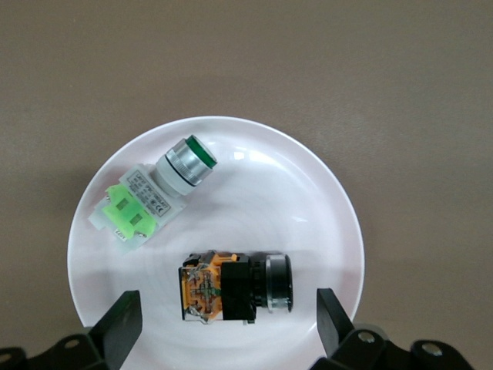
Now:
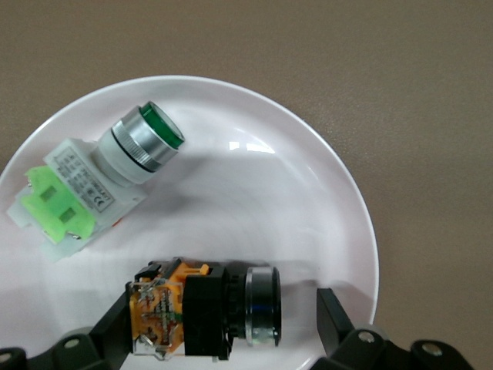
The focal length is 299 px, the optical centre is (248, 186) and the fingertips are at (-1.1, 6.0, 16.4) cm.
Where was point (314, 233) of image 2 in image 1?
[315, 229]
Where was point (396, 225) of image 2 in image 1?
[378, 221]
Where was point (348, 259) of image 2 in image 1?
[341, 249]
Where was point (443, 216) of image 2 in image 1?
[414, 212]
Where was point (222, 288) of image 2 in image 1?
[248, 271]
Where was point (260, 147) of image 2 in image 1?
[271, 164]
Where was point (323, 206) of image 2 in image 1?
[321, 209]
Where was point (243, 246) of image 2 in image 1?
[261, 239]
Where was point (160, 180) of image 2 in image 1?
[197, 192]
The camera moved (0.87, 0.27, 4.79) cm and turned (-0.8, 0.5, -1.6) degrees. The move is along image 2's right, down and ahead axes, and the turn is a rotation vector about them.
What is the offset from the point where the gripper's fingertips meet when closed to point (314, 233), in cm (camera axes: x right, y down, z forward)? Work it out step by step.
Match in image 1: (315, 229)
Lens distortion: small
With the camera's turn undone = (315, 229) rotated by (0.8, -0.5, 1.6) degrees = (311, 226)
Disparity in y = 226 - 233 = -7 px, too small to triangulate
Estimated depth ~ 14.9 cm
Right of the camera = (x - centre x) * depth / focal length = (314 - 248) * 14.9 / 299 = 3.3 cm
Down from the camera = (y - centre y) * depth / focal length = (233 - 186) * 14.9 / 299 = 2.3 cm
Offset = (right, down, depth) - fingertips = (3.3, 2.3, 14.9) - (-1.1, 6.0, 16.4) = (4.4, -3.7, -1.5) cm
Is that point where the fingertips would close? no
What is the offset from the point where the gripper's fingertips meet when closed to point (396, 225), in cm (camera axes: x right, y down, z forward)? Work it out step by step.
Match in image 1: (378, 221)
Lens distortion: small
With the camera's turn undone = (378, 221) rotated by (0.8, -0.5, 1.6) degrees = (374, 220)
Disparity in x = 374 - 396 = -22 px
Pixels from centre = 374 - 248 = 126 px
Depth = (focal length * move right - pixels from centre * move ahead) / disparity = (299 * 0.87 - 126 * 4.79) / (-22) = (260.13 - 603.54) / (-22) = -343.41 / (-22) = 15.6 cm
Right of the camera = (x - centre x) * depth / focal length = (396 - 248) * 15.6 / 299 = 7.7 cm
Down from the camera = (y - centre y) * depth / focal length = (225 - 186) * 15.6 / 299 = 2.0 cm
Offset = (right, down, depth) - fingertips = (7.7, 2.0, 15.6) - (-1.1, 6.0, 16.4) = (8.8, -4.0, -0.8) cm
Is that point where the fingertips would close? no
